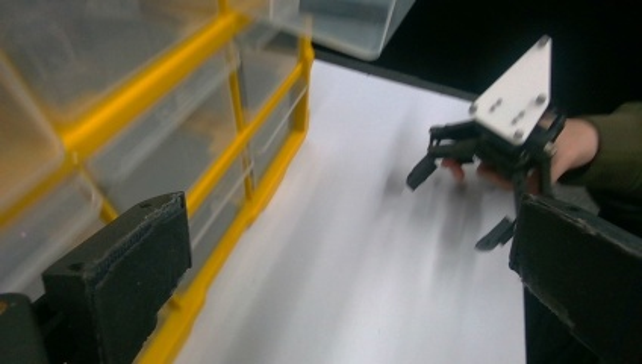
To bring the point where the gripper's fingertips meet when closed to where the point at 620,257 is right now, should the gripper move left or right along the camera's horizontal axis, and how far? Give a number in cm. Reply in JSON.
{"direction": "right", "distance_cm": 4.8}

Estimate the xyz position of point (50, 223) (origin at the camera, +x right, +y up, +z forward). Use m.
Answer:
(-0.116, -0.018, 0.140)

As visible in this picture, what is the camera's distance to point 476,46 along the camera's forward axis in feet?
4.287

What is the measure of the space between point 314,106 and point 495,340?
364 millimetres

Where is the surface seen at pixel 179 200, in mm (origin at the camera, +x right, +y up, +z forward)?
(-37, -5, 85)

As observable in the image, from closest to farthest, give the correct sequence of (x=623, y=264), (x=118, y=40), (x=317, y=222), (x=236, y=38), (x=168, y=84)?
(x=623, y=264), (x=118, y=40), (x=168, y=84), (x=236, y=38), (x=317, y=222)

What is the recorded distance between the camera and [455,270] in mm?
345

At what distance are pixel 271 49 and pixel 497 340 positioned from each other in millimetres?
332

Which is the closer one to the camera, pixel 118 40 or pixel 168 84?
pixel 118 40

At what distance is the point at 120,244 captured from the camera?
0.209 feet

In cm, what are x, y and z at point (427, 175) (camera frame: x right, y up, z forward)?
(11.7, 0.8, 36.1)

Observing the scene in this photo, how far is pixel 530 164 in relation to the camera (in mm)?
297

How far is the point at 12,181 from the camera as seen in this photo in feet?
0.395

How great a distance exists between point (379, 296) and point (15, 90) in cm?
30.1

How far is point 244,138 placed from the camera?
0.278m

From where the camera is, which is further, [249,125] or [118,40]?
[249,125]

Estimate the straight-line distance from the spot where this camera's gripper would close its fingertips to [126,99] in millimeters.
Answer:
119

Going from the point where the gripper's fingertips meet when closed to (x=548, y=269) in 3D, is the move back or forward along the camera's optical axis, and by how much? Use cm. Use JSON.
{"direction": "back", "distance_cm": 3.5}

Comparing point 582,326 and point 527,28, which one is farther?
point 527,28

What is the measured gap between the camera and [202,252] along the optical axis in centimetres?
28.5

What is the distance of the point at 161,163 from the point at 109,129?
0.154ft

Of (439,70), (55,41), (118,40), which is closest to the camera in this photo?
(55,41)

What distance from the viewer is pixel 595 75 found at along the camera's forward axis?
1244 mm

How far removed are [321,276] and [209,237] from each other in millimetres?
116

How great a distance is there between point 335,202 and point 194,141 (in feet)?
0.668

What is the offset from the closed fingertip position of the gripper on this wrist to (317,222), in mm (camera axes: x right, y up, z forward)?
(-14, -37, 256)

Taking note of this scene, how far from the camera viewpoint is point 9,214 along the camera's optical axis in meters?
0.124
